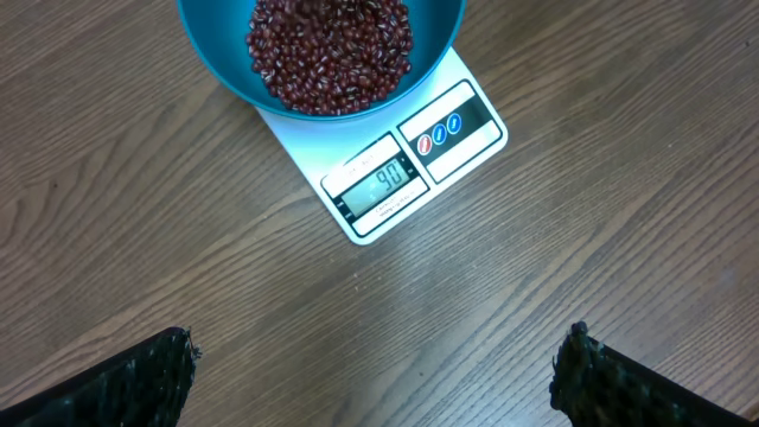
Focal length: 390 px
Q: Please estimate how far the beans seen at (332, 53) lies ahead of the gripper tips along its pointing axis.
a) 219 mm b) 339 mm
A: a)
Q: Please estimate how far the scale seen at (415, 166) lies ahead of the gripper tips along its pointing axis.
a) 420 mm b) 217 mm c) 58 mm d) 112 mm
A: b)
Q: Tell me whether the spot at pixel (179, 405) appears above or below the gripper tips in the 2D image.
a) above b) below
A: b)
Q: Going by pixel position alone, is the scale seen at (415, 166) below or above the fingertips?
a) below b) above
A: b)
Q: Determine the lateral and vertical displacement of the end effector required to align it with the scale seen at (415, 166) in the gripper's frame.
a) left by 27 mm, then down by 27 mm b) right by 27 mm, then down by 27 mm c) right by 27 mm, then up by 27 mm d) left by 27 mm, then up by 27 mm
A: b)
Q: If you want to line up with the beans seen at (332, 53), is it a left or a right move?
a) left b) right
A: a)
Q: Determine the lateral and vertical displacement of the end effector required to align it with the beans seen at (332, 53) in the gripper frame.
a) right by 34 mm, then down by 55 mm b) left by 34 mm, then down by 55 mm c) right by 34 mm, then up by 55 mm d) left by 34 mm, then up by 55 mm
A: d)
